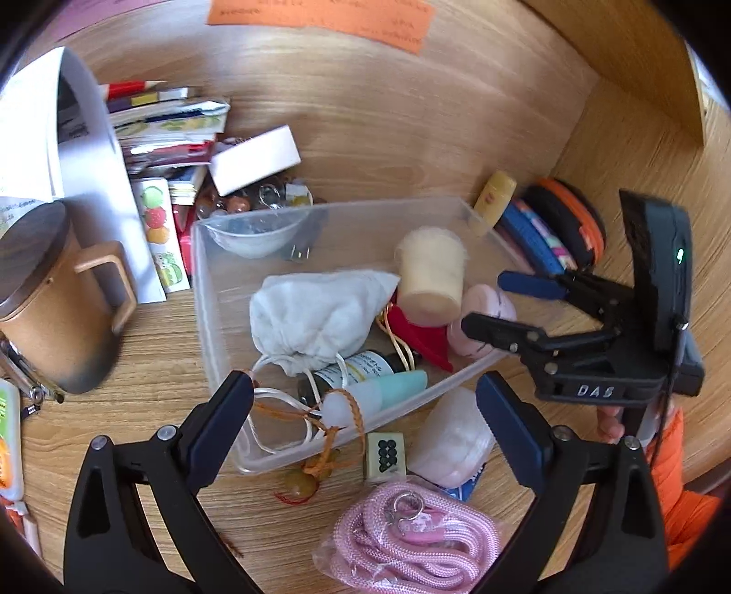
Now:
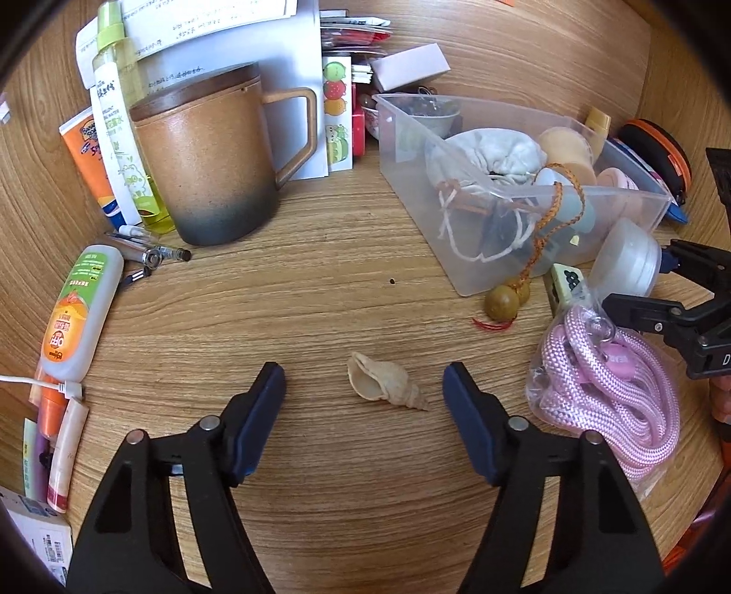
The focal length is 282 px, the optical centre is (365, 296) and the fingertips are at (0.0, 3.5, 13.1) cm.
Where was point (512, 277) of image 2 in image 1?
[310, 458]
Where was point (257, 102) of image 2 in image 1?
[71, 275]
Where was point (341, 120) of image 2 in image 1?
[168, 247]
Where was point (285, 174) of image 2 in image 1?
[119, 322]
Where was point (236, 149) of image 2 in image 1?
[62, 335]
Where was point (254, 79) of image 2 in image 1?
[58, 258]
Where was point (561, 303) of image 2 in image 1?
[367, 479]
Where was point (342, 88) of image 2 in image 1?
[163, 215]
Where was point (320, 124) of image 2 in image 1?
[144, 261]
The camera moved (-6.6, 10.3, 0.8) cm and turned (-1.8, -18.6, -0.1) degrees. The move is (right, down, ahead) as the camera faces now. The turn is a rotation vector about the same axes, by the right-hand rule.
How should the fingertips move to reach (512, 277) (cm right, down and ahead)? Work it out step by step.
Same point in image 1: (310, 458)
Lens distortion: too large to triangulate
Estimated depth ~ 14.7 cm
Right of the camera ~ 8.5 cm
Down from the camera ~ -1.1 cm
Offset = (right, down, depth) - fingertips = (8.5, -1.1, 14.7) - (0.0, 3.5, 13.1) = (8.5, -4.6, 1.6) cm
If I closed now, would that point be between the fingertips? no
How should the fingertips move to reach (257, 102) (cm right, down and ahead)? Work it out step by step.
Same point in image 1: (71, 275)
Lens distortion: too large to triangulate
Estimated depth ~ 12.9 cm
Right of the camera ~ -6.4 cm
Down from the camera ~ -11.5 cm
Offset = (right, down, depth) - fingertips = (-6.4, -11.5, 12.9) - (0.0, 3.5, 13.1) = (-6.4, -15.0, -0.2) cm
If I closed now, would that point be between the fingertips? no
